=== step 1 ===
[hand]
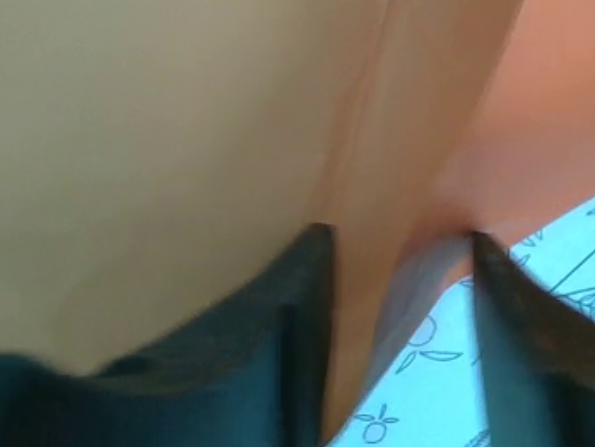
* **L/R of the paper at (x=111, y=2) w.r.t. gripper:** left
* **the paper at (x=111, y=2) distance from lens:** 0.140 m
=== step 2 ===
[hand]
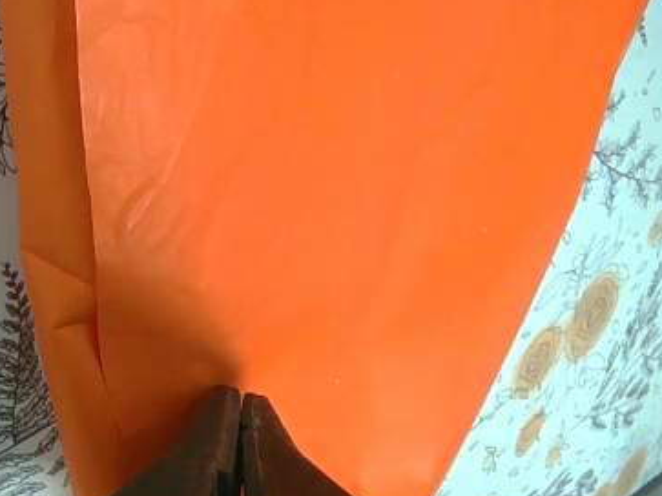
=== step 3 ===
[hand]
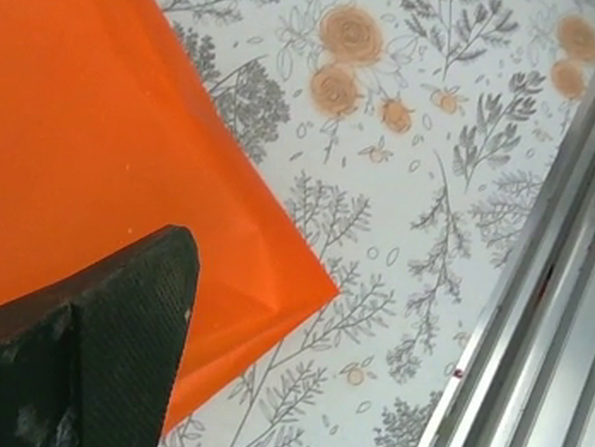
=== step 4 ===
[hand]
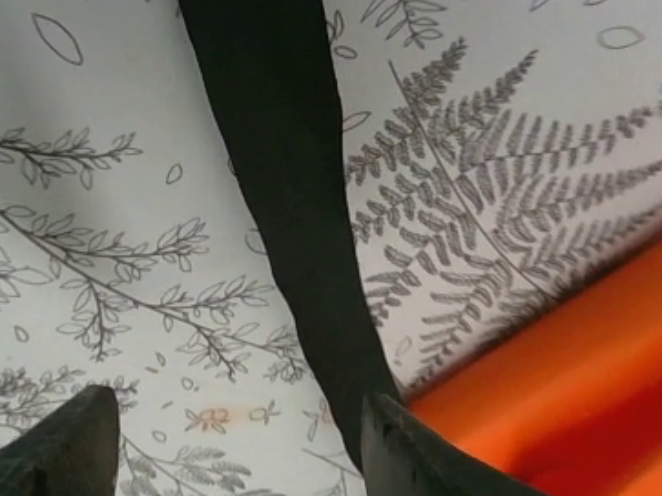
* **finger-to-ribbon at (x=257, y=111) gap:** 0.060 m
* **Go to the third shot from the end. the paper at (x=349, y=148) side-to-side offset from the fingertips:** right: 0.023 m
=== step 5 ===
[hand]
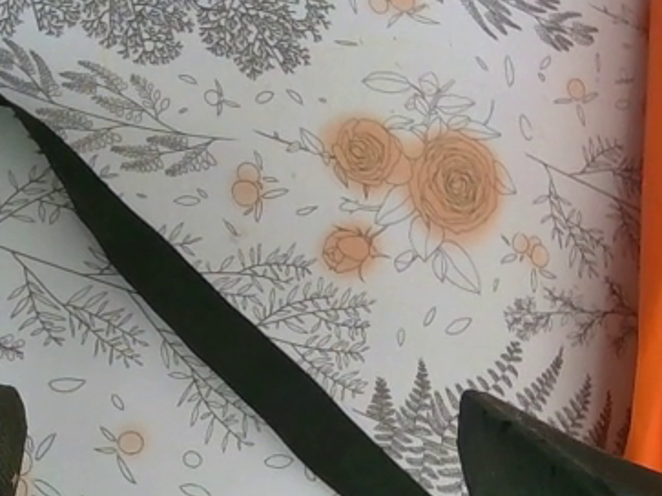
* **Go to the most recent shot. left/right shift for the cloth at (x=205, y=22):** left: 0.013 m
